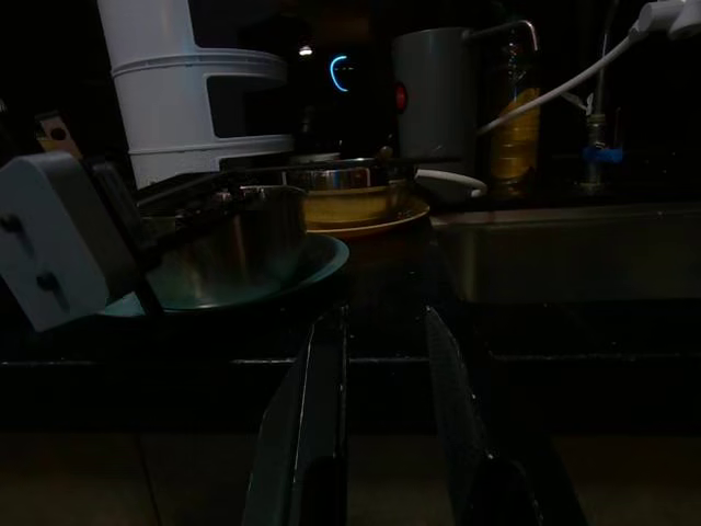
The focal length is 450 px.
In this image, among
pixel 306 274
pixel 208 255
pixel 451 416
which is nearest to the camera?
pixel 451 416

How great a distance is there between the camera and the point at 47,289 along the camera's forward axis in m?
0.140

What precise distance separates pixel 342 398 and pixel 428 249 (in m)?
0.365

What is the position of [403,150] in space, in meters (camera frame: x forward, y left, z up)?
(0.678, -0.082, 0.161)

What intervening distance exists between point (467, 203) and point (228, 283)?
1.523 ft

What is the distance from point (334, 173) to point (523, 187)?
37.2 cm

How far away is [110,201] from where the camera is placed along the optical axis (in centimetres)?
14.2

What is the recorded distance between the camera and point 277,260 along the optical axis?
0.320m

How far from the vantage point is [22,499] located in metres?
0.336

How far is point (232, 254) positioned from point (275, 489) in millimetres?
248

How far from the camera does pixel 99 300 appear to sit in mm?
135

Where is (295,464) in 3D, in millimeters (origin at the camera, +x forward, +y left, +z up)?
(65, 8, -31)

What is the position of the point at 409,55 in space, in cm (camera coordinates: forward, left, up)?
(62.4, -8.4, 28.3)

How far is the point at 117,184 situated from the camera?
14.6 cm

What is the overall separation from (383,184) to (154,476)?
0.346 metres

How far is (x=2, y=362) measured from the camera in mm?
267

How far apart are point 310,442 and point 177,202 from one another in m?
0.193

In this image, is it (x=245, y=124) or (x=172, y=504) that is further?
(x=245, y=124)

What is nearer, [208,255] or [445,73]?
[208,255]

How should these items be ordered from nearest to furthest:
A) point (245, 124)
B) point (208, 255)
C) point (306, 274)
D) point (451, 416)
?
1. point (451, 416)
2. point (208, 255)
3. point (306, 274)
4. point (245, 124)

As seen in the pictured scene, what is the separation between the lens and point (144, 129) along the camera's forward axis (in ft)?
1.893

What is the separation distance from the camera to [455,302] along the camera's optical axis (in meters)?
0.300

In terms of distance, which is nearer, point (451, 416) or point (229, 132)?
point (451, 416)
